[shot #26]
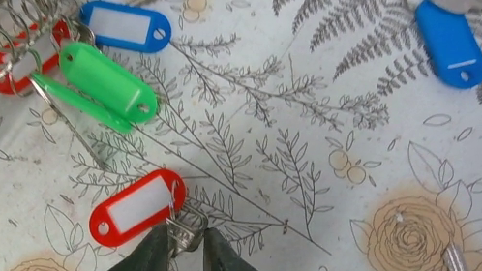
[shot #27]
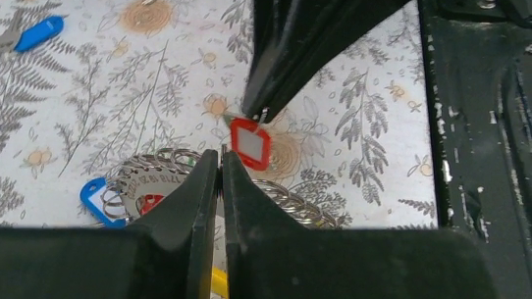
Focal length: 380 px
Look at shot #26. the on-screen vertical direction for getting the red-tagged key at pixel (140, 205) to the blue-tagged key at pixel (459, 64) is up
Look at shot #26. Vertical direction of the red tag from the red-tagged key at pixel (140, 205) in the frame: up
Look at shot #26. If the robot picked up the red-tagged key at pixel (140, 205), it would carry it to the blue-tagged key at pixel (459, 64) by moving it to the right in the frame.
